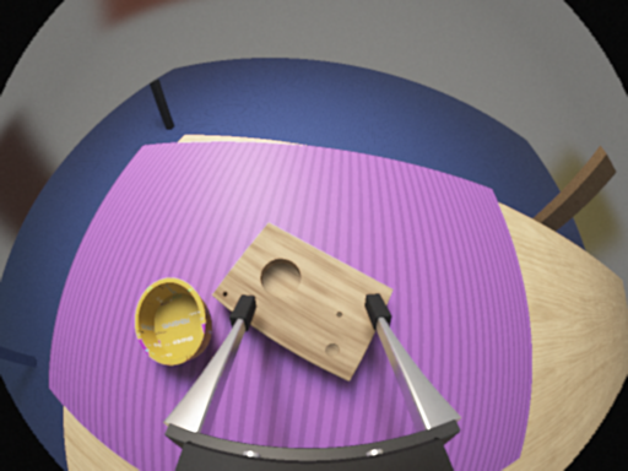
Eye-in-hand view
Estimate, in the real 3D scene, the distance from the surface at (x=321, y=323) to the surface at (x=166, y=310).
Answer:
13.7cm
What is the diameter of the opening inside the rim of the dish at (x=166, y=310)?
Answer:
6.3cm
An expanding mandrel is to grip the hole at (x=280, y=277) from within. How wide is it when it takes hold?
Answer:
3.1cm
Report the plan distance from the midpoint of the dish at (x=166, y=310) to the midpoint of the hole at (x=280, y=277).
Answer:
9.9cm
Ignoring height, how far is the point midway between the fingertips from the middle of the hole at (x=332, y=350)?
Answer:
3.5cm
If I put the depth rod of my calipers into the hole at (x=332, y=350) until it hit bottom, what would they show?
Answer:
0.3cm
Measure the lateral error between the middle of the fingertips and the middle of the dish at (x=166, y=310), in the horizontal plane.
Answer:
11.2cm
